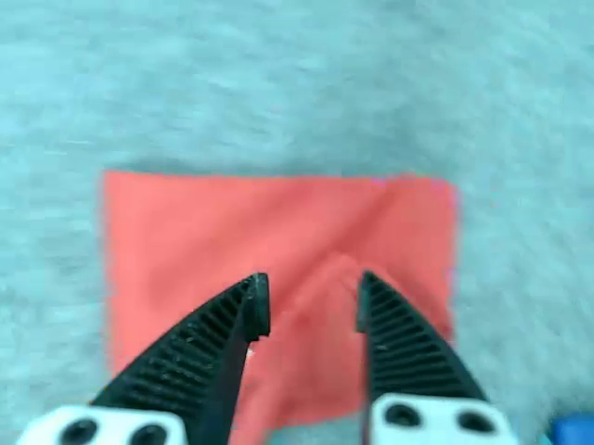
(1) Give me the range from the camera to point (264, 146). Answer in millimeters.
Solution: about 210 mm
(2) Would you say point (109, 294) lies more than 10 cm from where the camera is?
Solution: yes
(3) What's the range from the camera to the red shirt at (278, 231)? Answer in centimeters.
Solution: about 21.1 cm
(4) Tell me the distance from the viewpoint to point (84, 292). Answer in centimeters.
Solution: about 20.8 cm
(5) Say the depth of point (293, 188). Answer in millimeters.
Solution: about 211 mm
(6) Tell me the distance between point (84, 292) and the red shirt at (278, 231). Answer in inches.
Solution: about 3.9 in
